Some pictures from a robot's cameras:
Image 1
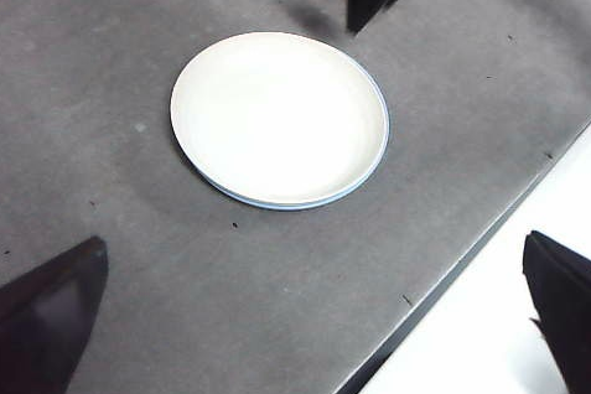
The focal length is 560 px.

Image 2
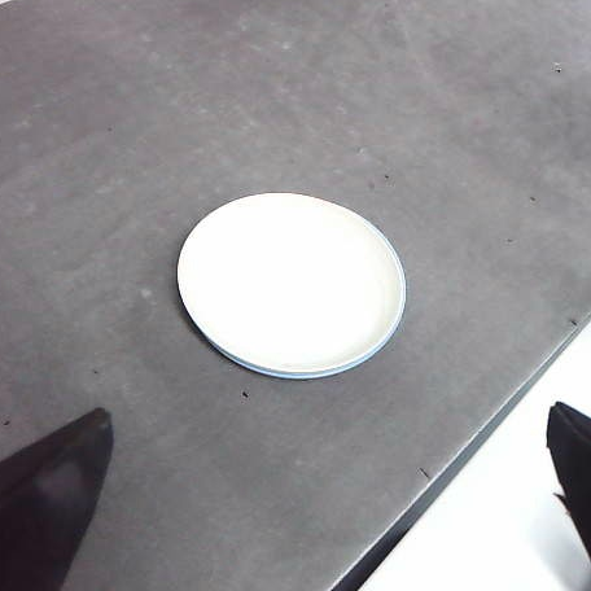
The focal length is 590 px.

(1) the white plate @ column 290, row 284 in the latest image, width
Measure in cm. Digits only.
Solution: 21.1
